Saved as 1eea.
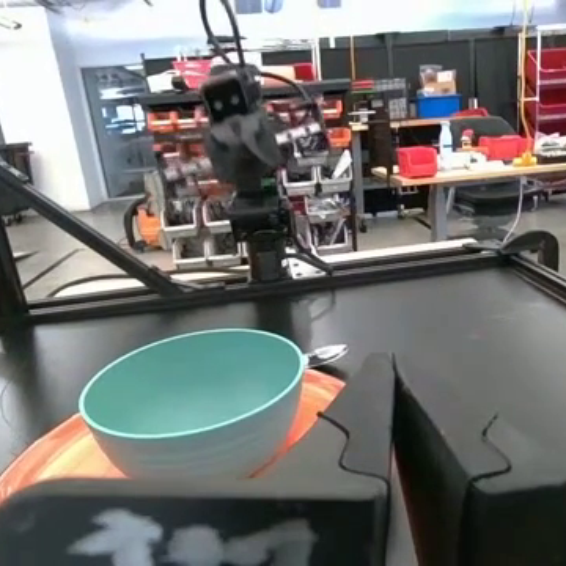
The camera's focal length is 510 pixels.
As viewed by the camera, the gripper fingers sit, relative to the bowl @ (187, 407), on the right.
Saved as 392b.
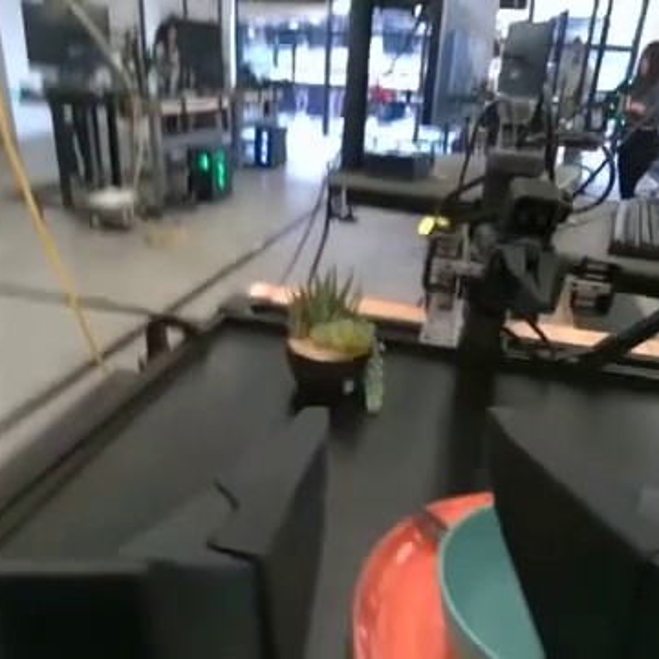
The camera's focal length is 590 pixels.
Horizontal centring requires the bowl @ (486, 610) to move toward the left.
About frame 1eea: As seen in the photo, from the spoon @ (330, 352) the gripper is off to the right.
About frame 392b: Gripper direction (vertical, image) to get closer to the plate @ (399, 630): down.
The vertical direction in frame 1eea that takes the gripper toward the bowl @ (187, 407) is down.
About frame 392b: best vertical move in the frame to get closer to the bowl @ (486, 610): down
